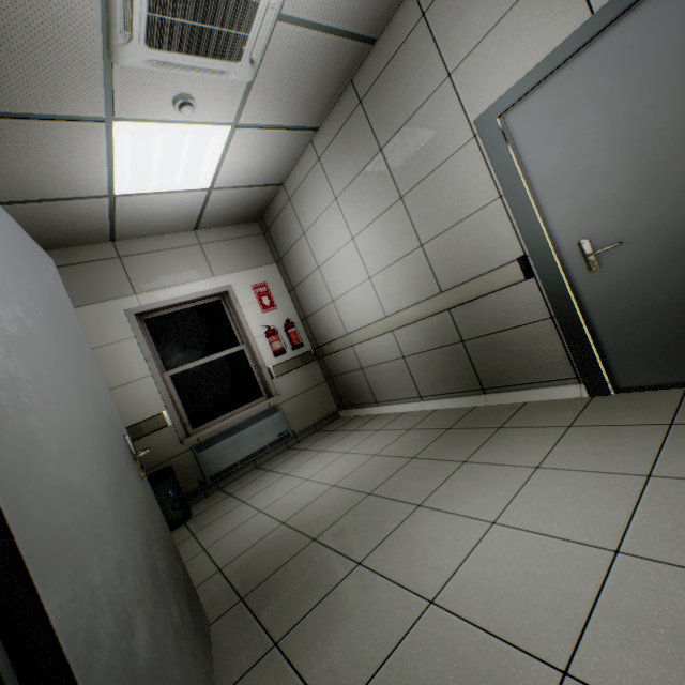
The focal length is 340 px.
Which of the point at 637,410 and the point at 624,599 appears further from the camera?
the point at 637,410

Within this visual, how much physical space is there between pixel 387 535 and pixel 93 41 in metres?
3.33

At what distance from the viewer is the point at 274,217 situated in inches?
195

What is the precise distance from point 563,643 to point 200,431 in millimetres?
4016

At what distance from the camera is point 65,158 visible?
273 centimetres

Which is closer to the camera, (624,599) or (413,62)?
(624,599)

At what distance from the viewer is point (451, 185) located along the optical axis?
2.81 m

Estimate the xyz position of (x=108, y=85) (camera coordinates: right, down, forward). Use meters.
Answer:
(-1.58, -1.74, 2.32)

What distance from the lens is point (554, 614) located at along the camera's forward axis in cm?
112

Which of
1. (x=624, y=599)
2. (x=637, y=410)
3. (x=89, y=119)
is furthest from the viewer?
(x=89, y=119)

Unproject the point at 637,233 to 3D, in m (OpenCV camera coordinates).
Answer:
(1.75, -0.64, 2.03)

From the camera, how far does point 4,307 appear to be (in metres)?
0.92

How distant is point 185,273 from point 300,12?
3162 millimetres

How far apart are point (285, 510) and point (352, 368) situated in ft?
7.38

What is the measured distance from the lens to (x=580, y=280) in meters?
2.33

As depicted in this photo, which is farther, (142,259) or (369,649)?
(142,259)

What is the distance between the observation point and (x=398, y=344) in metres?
3.88

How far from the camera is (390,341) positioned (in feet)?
13.0

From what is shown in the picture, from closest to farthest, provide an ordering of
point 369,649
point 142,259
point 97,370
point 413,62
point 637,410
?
point 369,649, point 97,370, point 637,410, point 413,62, point 142,259

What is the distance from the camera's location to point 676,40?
1.69 metres

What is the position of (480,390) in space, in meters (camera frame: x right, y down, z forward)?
(1.31, 0.45, 3.26)

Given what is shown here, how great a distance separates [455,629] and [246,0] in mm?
3373

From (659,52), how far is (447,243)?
1562 millimetres
